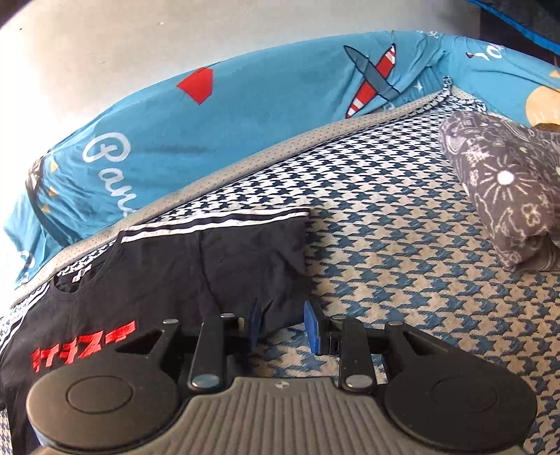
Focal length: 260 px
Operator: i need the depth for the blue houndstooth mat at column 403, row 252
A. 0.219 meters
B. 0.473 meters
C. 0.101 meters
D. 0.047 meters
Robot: A
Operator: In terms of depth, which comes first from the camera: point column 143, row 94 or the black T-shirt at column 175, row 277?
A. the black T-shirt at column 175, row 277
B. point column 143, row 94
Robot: A
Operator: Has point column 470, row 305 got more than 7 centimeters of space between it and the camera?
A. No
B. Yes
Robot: B
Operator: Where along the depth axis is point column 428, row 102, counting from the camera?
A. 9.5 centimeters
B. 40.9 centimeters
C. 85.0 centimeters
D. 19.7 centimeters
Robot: B
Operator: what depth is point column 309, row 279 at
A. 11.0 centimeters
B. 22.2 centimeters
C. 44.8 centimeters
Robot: B
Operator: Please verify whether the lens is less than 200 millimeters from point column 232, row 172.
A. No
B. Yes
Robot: A
